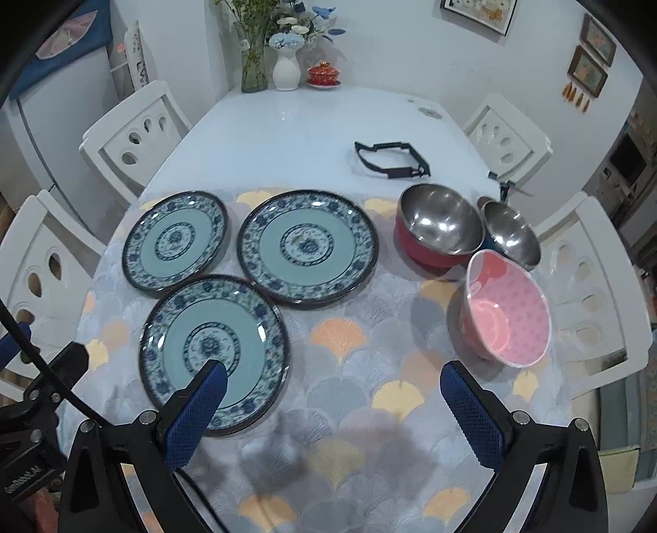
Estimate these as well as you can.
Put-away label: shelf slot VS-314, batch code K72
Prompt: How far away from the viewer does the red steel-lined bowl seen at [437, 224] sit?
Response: 32.0 cm.

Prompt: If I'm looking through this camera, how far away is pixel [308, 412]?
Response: 22.7 cm.

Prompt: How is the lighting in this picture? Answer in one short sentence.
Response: The scene is brightly and fairly evenly lit, with soft shadows on the table.

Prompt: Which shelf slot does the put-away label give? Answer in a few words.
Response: Shelf slot VS-314

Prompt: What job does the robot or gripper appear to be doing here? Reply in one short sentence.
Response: It seems to be arranging or clearing dishes on a dining table.

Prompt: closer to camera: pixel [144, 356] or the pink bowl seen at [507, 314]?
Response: Pixel [144, 356].

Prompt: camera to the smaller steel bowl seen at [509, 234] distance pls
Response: 31.4 cm.

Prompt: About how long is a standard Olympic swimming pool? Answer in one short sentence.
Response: An Olympic swimming pool is 50 metres long.

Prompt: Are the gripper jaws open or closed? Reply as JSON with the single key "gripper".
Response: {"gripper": "open"}

